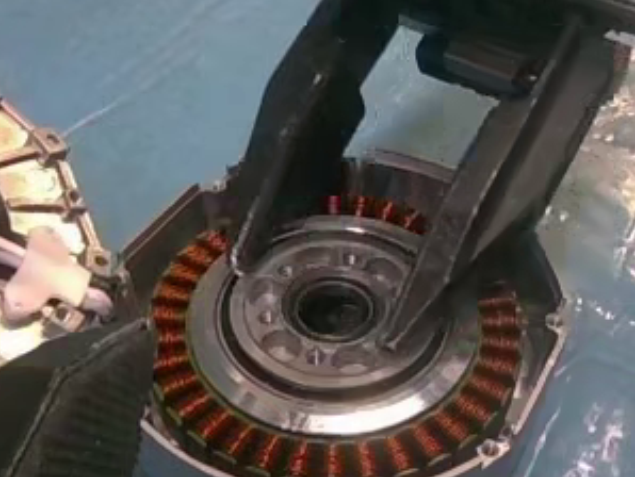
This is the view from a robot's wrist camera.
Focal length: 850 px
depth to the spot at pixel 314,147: 191mm
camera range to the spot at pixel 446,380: 164mm
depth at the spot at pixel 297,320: 174mm
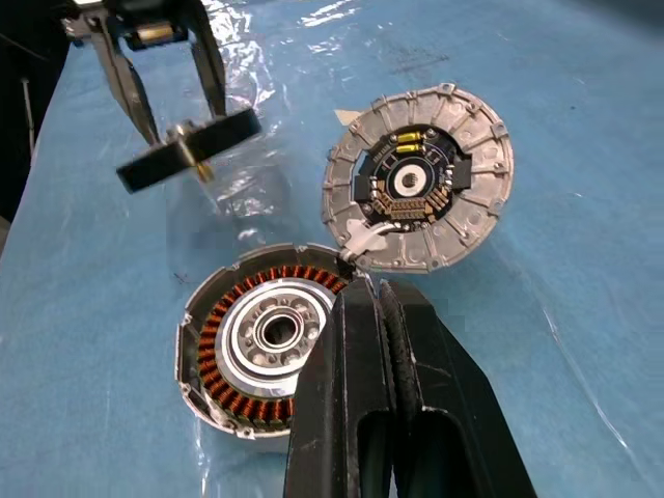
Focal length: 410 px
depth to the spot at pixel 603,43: 381mm
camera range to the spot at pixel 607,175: 270mm
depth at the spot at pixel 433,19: 461mm
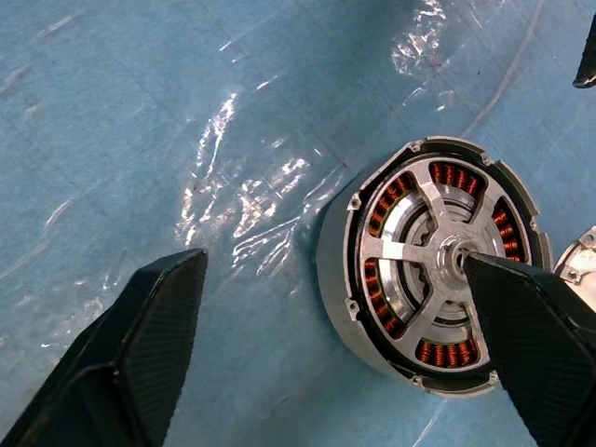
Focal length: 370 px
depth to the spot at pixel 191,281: 87mm
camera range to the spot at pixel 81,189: 128mm
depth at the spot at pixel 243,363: 138mm
